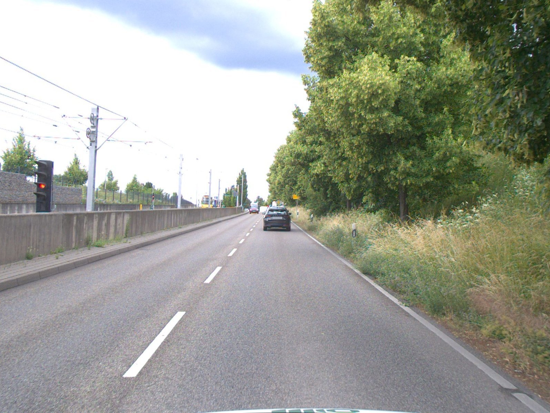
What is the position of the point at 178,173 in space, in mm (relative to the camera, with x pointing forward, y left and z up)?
(62622, 10856, 3483)

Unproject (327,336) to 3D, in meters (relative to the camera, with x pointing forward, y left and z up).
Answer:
(6.61, -0.62, -1.48)

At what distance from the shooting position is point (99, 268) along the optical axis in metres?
13.6

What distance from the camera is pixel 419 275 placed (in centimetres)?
940

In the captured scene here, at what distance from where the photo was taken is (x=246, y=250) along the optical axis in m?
19.4

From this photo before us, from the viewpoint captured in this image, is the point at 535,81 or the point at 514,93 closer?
the point at 514,93

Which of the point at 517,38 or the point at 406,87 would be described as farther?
the point at 406,87

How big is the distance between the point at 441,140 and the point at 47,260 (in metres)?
11.2

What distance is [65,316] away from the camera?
781 centimetres

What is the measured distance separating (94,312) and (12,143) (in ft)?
161

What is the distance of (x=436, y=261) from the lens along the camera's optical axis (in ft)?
33.0

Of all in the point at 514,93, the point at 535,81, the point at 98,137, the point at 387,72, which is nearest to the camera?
the point at 514,93

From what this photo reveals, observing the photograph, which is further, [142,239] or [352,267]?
[142,239]

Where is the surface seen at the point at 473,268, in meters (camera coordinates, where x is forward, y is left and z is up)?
(8.77, -3.16, -0.93)

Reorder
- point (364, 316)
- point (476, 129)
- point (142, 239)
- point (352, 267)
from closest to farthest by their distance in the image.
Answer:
point (476, 129) → point (364, 316) → point (352, 267) → point (142, 239)

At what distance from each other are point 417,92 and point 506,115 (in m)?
12.4

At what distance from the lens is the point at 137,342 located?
6327mm

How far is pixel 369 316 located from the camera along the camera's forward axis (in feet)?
25.7

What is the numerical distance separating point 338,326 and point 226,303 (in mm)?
2291

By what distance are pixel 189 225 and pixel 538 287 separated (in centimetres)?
3081

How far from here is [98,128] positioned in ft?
106

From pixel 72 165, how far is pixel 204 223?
3149 centimetres

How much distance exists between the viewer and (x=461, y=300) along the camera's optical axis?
7.71 metres
